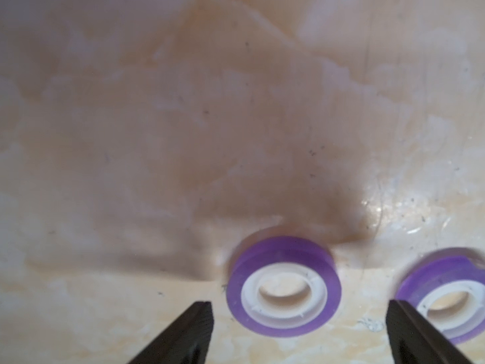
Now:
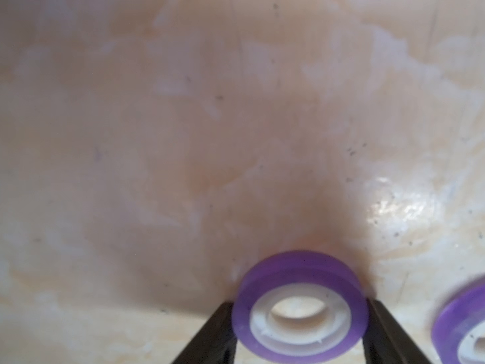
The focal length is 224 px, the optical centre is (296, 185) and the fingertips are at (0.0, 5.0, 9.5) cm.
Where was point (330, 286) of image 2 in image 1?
[308, 266]
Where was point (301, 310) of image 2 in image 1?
[284, 288]
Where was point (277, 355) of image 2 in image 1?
[265, 328]
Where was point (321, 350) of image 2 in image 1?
[303, 322]
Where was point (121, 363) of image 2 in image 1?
[123, 344]
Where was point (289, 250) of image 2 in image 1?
[269, 236]
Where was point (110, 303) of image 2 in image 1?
[113, 288]
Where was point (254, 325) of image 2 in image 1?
[245, 301]
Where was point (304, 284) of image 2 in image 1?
[285, 265]
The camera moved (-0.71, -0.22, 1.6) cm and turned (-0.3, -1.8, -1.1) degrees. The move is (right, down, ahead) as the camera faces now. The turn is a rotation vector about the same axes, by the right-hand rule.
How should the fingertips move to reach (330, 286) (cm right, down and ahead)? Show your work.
Match in image 1: (308, 266)
Lens distortion: small
Corrected for the turn = (308, 266) rotated by (0.3, 1.8, 1.1) degrees = (313, 265)
Parallax in y = 265 - 286 = -21 px
Pixels from centre = 265 - 185 = 80 px
Depth = (focal length × move down - pixels from centre × move ahead) / parallax = (224 × (-0.22) - 80 × 1.6) / (-21) = (-49.28 - 128) / (-21) = -177.28 / (-21) = 8.4 cm
Right of the camera ≈ 1.3 cm
Down from the camera ≈ 3.5 cm
Offset = (right, down, depth) - fingertips = (1.3, 3.5, 8.4) - (0.0, 5.0, 9.5) = (1.3, -1.5, -1.1) cm
Would the fingertips close on that exact spot? no
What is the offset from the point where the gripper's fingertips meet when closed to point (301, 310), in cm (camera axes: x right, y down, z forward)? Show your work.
Match in image 1: (284, 288)
Lens distortion: small
Corrected for the turn = (284, 288) rotated by (0.3, 1.8, 1.1) degrees = (289, 286)
Parallax in y = 286 - 310 = -24 px
Pixels from centre = 286 - 185 = 101 px
Depth = (focal length × move down - pixels from centre × move ahead) / parallax = (224 × (-0.22) - 101 × 1.6) / (-24) = (-49.28 - 161.6) / (-24) = -210.88 / (-24) = 8.8 cm
Right of the camera ≈ 0.2 cm
Down from the camera ≈ 4.6 cm
Offset = (right, down, depth) - fingertips = (0.2, 4.6, 8.8) - (0.0, 5.0, 9.5) = (0.2, -0.4, -0.7) cm
Would the fingertips close on that exact spot? yes
